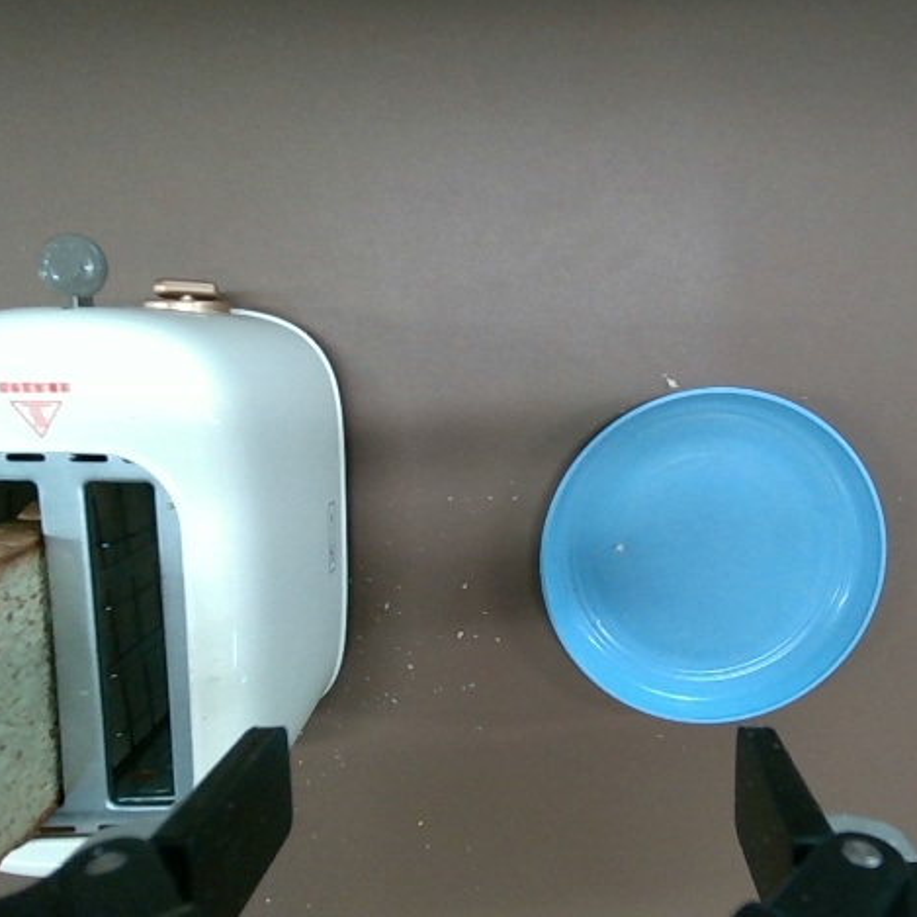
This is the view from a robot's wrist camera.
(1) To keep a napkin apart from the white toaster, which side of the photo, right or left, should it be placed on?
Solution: Right.
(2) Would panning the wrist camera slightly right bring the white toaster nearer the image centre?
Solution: No.
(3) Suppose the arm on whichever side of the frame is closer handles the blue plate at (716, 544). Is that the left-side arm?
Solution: No.
